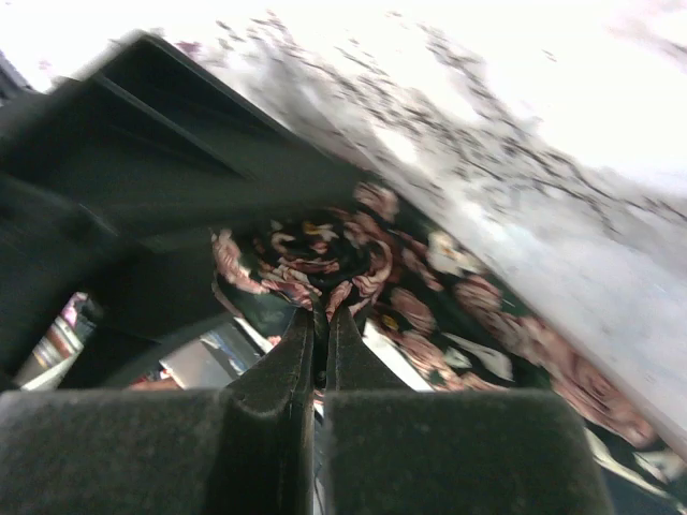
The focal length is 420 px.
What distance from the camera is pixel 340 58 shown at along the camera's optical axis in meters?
0.13

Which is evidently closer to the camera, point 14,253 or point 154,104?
point 14,253

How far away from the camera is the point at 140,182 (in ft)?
0.37

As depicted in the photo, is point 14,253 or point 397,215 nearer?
point 14,253

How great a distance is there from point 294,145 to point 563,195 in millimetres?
78

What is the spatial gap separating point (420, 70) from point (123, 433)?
10.8 centimetres

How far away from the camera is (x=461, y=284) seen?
0.14 metres

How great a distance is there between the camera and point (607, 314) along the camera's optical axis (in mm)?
111

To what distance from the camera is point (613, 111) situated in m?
0.09

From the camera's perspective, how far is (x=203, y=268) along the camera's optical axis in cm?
18.6

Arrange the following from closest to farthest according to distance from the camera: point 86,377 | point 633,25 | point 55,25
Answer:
point 633,25 < point 86,377 < point 55,25

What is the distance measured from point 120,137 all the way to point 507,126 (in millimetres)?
106

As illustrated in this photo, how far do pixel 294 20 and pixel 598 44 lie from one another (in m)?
0.09

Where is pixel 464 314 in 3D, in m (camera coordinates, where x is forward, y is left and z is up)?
(0.141, -0.039, -0.018)

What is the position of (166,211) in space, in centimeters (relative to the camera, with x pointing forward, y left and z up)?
(10.9, 4.7, 1.2)

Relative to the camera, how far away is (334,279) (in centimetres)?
13.8

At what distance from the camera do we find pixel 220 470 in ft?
0.12

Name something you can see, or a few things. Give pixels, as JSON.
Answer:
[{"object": "rolled tie", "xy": [354, 252]}]
